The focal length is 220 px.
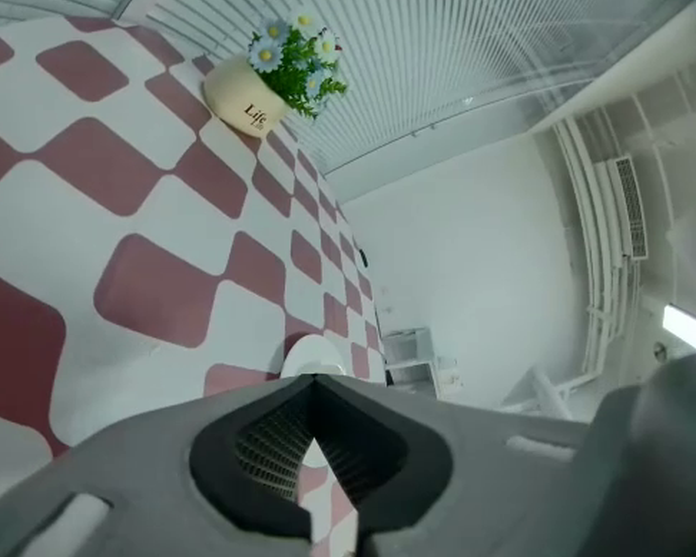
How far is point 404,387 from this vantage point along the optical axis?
288.3 centimetres

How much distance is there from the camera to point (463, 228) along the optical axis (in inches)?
88.17

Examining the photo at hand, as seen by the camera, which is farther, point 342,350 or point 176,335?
point 342,350

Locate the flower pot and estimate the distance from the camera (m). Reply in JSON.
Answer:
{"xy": [247, 100], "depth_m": 0.208}

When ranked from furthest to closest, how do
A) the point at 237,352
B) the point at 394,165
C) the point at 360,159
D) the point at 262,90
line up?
the point at 394,165 → the point at 360,159 → the point at 262,90 → the point at 237,352

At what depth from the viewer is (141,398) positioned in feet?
0.275

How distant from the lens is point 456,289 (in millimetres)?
2446

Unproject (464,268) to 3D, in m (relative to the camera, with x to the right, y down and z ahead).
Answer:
(1.335, -0.109, 2.357)

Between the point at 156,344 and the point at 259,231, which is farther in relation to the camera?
the point at 259,231

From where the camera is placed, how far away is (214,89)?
0.618 ft

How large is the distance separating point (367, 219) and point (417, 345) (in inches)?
60.48

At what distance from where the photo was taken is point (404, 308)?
265.2 centimetres

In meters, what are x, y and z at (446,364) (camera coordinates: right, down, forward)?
(1.204, 1.033, 2.456)

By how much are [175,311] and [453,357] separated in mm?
3069

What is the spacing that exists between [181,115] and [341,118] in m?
0.642

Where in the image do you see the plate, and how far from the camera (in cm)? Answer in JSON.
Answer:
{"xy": [315, 352], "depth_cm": 26.0}

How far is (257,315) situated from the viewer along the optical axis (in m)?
0.199

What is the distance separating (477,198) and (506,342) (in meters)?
1.813

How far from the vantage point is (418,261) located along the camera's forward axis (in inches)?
96.65
